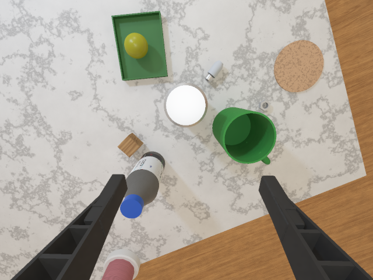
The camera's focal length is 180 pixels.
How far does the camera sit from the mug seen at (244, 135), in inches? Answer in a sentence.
The camera sees the mug seen at (244, 135) at a depth of 15.8 inches.
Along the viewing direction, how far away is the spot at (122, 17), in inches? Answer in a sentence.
The camera sees the spot at (122, 17) at a depth of 13.5 inches.
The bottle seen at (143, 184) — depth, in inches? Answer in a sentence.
In camera coordinates, the bottle seen at (143, 184) has a depth of 11.0 inches.
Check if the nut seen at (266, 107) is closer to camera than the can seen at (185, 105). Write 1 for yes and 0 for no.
0
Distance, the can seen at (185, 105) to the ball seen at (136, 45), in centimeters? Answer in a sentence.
The can seen at (185, 105) and the ball seen at (136, 45) are 15.2 centimeters apart.
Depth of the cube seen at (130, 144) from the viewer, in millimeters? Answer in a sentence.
In camera coordinates, the cube seen at (130, 144) has a depth of 372 millimeters.
